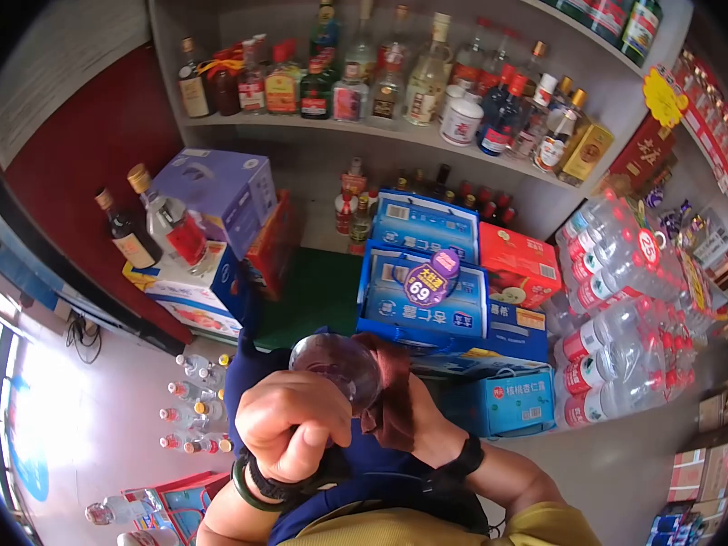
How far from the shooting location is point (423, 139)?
20.22 inches

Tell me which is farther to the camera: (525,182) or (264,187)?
(525,182)

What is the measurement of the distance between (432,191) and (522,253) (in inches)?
16.54

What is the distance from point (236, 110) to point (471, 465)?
0.762 m

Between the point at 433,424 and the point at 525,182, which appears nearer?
the point at 433,424

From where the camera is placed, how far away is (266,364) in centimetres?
44.8

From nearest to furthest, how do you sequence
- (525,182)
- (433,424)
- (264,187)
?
(433,424) < (264,187) < (525,182)

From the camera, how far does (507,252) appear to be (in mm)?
526

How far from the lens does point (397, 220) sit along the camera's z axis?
0.578 m

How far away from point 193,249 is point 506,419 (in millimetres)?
739

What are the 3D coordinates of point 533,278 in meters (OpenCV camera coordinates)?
(0.356, 0.009, 0.509)

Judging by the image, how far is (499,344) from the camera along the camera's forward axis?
1.792 ft

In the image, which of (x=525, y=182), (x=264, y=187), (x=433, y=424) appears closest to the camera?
(x=433, y=424)

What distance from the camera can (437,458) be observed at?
279 millimetres

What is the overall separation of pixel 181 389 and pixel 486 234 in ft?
2.775

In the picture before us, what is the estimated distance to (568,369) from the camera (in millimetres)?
522

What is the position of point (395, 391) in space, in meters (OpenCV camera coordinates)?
(0.036, 0.136, 0.298)

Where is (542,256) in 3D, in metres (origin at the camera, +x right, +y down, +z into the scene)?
(0.398, -0.041, 0.534)

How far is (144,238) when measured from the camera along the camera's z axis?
40.2cm

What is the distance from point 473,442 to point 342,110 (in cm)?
59.2

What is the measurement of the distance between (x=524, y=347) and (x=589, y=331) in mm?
175

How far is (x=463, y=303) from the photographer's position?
49.8 centimetres
